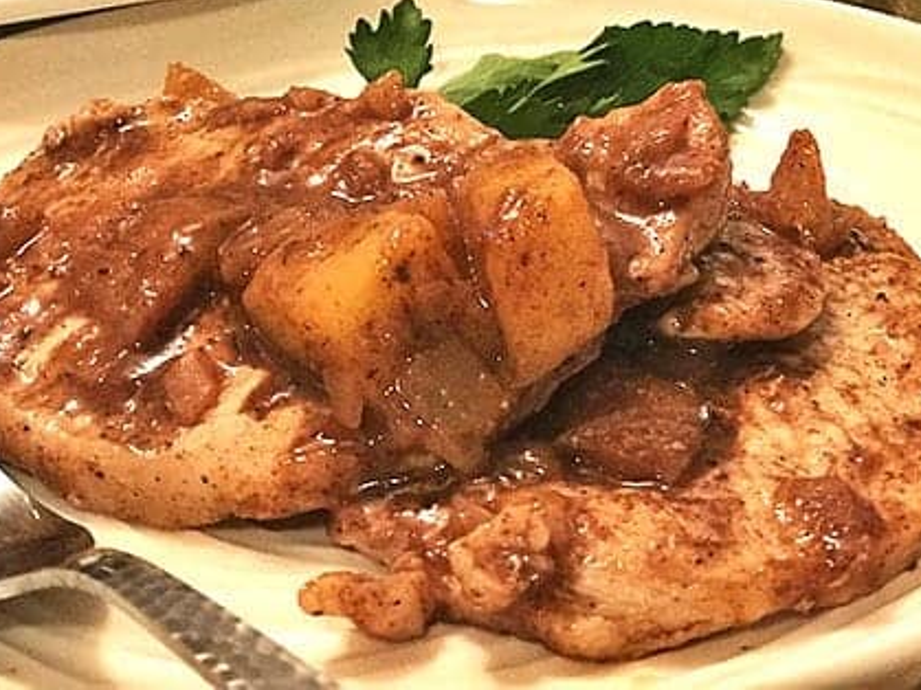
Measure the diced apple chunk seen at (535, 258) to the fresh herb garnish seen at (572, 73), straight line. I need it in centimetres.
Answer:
13.7
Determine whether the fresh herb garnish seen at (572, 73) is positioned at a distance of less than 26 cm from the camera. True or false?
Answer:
False
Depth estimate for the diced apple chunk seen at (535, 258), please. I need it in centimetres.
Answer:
47.0
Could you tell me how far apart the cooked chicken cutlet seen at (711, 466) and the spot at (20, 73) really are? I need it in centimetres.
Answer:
20.8
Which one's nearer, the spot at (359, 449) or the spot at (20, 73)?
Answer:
spot at (359, 449)
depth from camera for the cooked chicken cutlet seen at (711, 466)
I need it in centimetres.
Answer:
47.2
